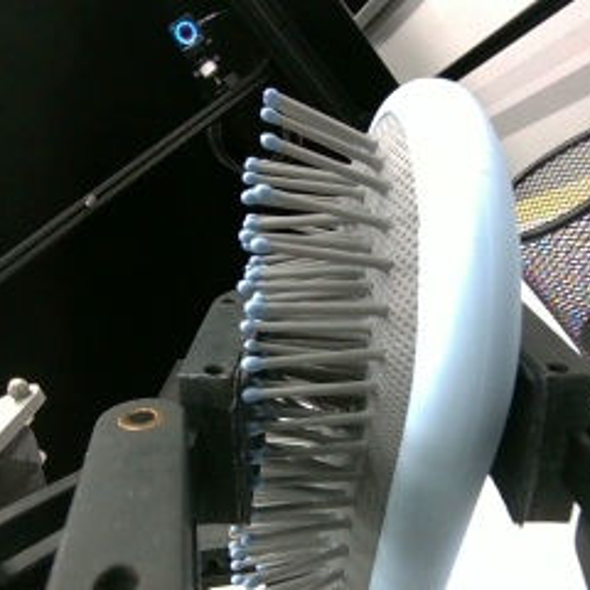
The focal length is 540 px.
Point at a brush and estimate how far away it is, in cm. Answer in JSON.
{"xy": [374, 414], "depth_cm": 7.8}
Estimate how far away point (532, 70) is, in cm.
140.6
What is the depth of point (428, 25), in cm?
150.5
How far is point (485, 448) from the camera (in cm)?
7.1
